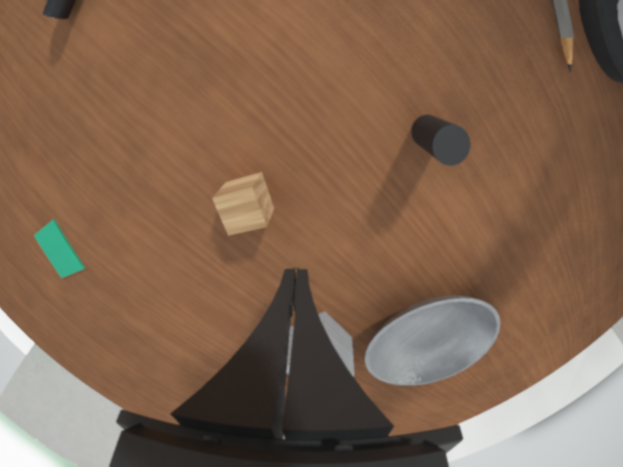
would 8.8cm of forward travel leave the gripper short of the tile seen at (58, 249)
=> No
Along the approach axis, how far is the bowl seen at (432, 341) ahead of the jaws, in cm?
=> 2.9
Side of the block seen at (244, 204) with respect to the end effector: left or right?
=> left
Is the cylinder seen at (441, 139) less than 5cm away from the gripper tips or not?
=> No
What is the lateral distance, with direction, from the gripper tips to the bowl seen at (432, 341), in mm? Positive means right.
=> 112
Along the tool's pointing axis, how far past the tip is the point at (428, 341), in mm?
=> 29
